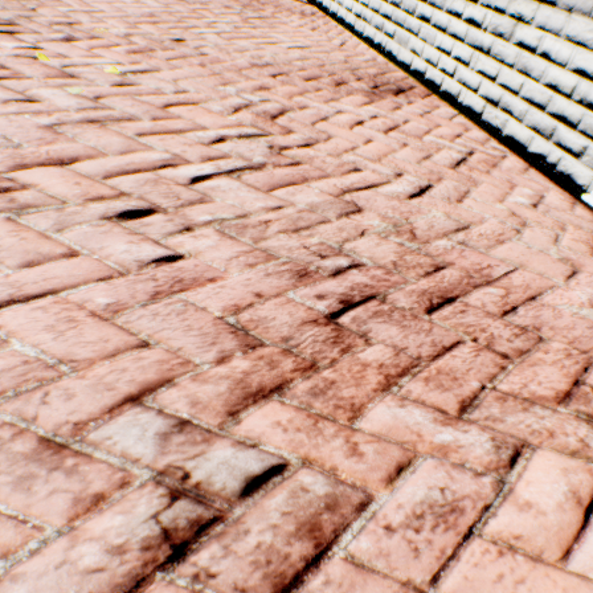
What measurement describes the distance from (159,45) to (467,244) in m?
2.79

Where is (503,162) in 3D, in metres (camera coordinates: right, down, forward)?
(1.35, -0.86, 2.68)

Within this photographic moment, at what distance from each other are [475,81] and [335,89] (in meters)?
1.01

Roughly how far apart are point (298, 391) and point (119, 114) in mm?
1916

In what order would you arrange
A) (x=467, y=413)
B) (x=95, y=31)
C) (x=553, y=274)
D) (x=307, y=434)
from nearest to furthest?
1. (x=307, y=434)
2. (x=467, y=413)
3. (x=553, y=274)
4. (x=95, y=31)

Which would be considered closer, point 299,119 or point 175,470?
point 175,470

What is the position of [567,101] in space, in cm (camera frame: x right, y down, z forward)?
(153, -109, 231)

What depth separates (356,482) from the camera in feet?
3.28

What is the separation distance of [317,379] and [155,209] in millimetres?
1001

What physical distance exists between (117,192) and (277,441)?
4.19 feet

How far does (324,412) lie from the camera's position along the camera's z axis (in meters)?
1.14

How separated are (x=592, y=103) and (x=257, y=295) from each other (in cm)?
211

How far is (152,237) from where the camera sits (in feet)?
5.35

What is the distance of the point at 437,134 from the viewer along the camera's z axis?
2871 mm

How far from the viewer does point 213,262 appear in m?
1.56

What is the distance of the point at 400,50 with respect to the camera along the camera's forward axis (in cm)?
387

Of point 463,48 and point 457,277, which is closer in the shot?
point 457,277

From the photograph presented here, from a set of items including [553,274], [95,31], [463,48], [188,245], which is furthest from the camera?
[95,31]

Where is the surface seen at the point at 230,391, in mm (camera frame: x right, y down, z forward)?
(-173, 262, 1166)

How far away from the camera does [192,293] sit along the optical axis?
1.44m

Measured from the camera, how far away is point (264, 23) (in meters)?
4.42

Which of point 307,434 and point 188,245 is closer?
point 307,434

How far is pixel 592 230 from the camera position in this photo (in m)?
2.14
